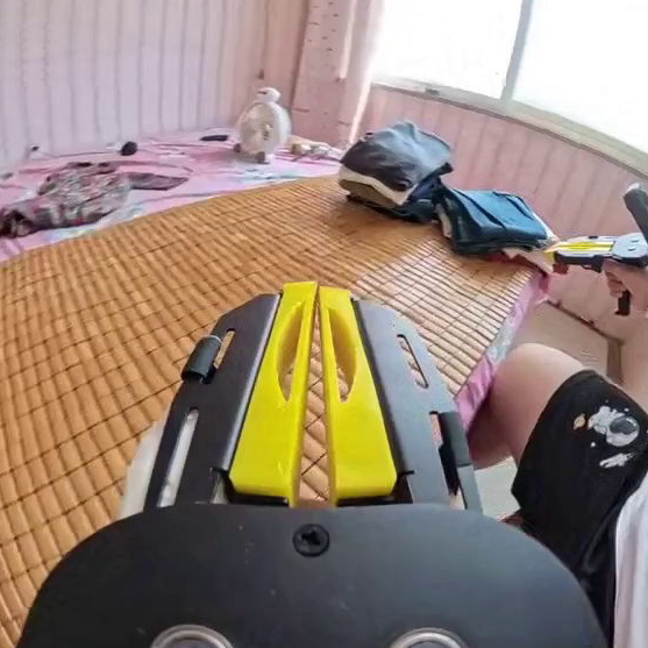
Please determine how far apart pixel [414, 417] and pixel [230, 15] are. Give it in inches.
88.1 inches
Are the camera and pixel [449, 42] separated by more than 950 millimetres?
Yes
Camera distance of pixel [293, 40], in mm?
1661 millimetres
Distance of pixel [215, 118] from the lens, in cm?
168.4 centimetres
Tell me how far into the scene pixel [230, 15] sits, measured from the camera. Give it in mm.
1306 millimetres
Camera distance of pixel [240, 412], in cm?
7.7 centimetres
